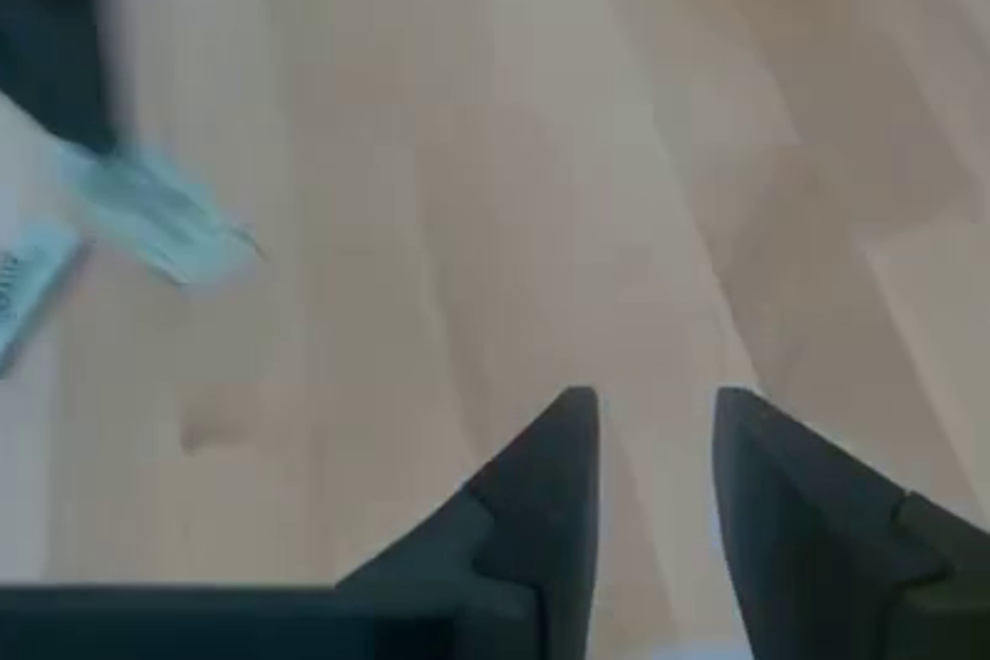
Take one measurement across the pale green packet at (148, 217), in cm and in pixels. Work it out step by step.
True size ≈ 2.9 cm
Edge pixels: (127, 246), (180, 174)
Size in the image = √((180 - 127)² + (246 - 174)²) = 89 px
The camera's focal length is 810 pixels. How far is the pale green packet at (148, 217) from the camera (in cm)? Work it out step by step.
Distance from the camera = focal length · true size / size in the image = 810 · 2.9 / 89 = 26.4 cm
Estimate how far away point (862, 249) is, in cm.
26.5
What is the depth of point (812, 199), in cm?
27.6
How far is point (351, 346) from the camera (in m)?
0.27
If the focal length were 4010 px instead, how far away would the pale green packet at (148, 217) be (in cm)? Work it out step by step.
Distance from the camera = focal length · true size / size in the image = 4010 · 2.9 / 89 = 130.7 cm
